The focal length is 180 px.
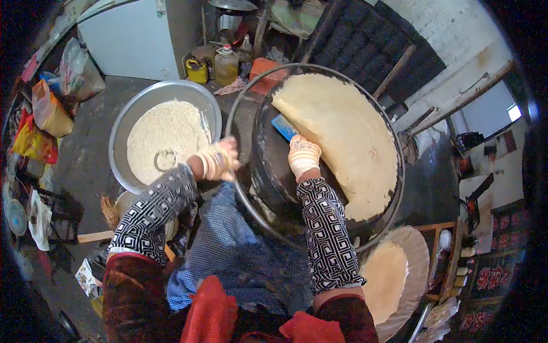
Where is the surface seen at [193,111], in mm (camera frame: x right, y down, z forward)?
(-378, -294, 788)

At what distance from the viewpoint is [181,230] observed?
72.9cm

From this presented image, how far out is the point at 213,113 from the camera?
0.678 metres

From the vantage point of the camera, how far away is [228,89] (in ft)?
3.696

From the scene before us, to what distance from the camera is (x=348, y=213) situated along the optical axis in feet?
1.514

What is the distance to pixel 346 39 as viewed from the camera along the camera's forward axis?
2.770 feet

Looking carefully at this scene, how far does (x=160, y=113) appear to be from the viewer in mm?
721

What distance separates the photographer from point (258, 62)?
3.615 ft

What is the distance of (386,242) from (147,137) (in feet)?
4.272

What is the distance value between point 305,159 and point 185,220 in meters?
0.637

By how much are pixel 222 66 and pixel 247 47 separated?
8.70 inches

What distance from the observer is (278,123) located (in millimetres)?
492

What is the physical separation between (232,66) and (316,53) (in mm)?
598

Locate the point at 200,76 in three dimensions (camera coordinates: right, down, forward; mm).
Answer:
(-481, -659, 1041)

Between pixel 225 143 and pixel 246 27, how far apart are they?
1.042m

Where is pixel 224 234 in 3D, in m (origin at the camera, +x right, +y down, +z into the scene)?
(-0.125, 0.183, 0.468)

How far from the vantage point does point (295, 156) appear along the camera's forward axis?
1.401 feet

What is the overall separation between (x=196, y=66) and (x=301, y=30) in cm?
76.4
